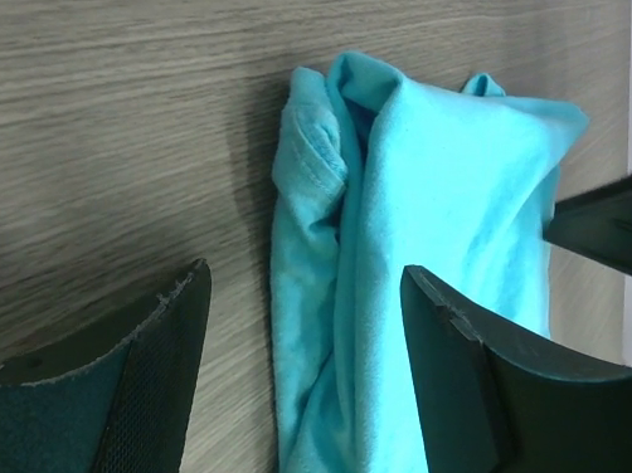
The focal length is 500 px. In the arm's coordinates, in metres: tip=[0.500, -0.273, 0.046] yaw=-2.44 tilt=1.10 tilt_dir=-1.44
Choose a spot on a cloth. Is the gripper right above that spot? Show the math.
Cloth: pixel (400, 171)
Going straight down, the gripper lands at: (250, 263)
Offset right in the image ≈ 0.034 m
Offset up in the image ≈ 0.030 m
Image right, in the arm's axes = (cos(yaw), sin(yaw)) = (cos(-2.44), sin(-2.44)) = (-0.764, -0.645)
Image up, in the arm's axes = (-sin(yaw), cos(yaw)) = (0.645, -0.764)
Move = offset right * image right + offset up * image up = 0.034 * (-0.764, -0.645) + 0.030 * (0.645, -0.764) = (-0.007, -0.045) m
Target = tip + move = (0.500, -0.273) + (-0.007, -0.045) = (0.493, -0.318) m
Length of the move = sqrt((-0.007)^2 + (-0.045)^2) = 0.046 m
Lined up (within 0.02 m)? 0.046 >= 0.02, so no
